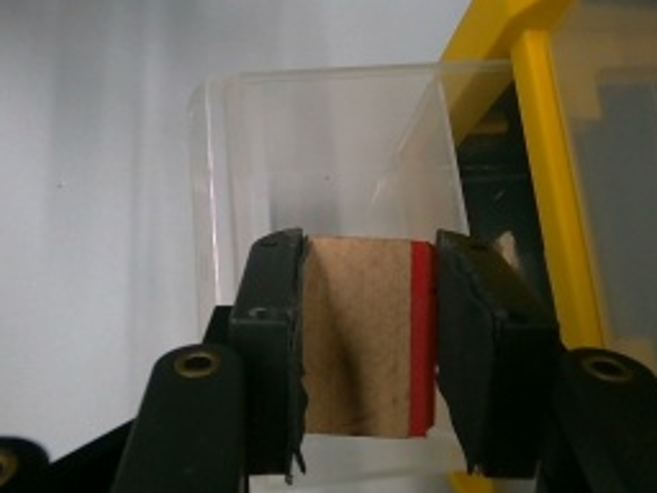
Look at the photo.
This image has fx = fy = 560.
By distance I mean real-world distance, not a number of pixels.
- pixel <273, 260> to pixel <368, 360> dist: 0.8 inches
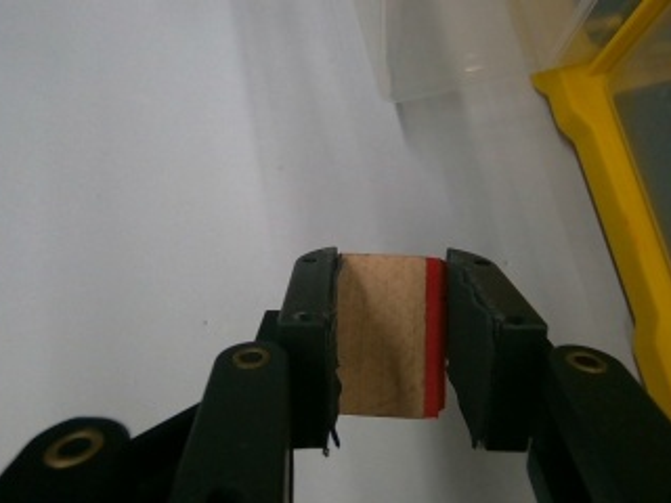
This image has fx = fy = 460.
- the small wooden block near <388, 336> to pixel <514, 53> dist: 5.1 inches
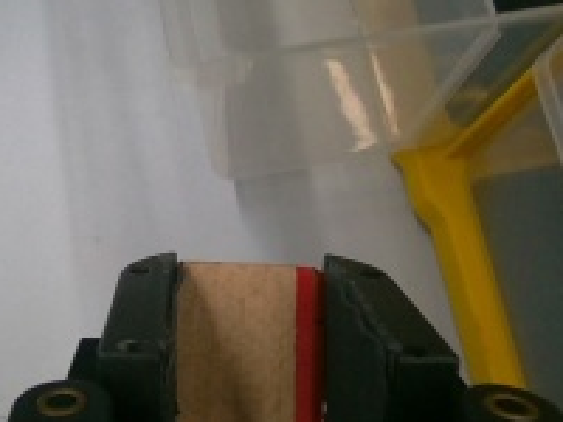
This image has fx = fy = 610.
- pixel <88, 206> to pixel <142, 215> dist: 0.8 inches
